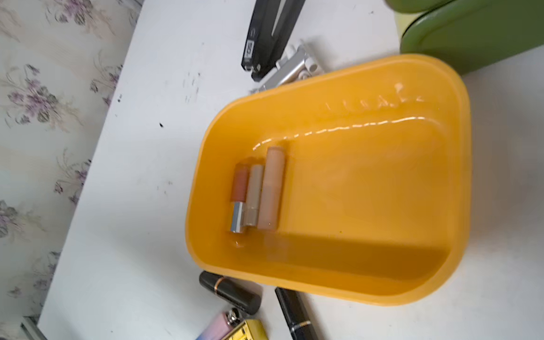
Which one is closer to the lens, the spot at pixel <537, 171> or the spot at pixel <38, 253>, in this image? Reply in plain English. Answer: The spot at pixel <537, 171> is nearer the lens.
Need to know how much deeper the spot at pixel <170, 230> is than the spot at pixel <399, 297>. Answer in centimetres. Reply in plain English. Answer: Estimated 24.0 cm.
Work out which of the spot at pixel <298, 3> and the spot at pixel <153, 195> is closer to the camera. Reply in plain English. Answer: The nearer one is the spot at pixel <298, 3>.
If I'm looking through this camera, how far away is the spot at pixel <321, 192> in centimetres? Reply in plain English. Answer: Somewhere near 31.0 cm.
